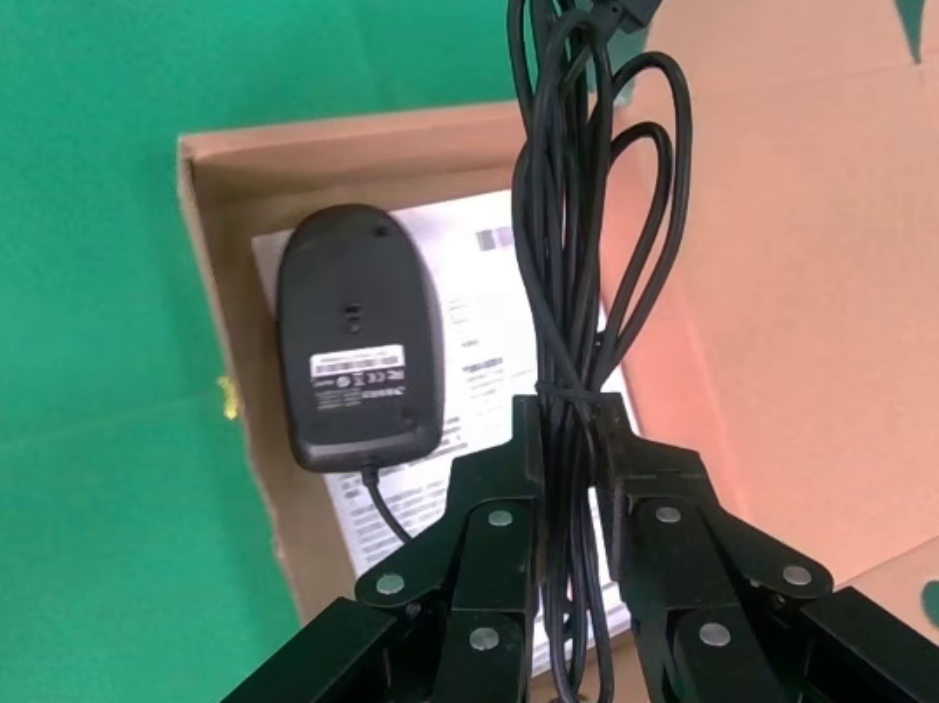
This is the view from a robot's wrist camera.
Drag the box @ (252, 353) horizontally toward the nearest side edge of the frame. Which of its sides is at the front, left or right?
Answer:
left
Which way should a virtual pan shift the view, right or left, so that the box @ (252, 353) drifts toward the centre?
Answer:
left
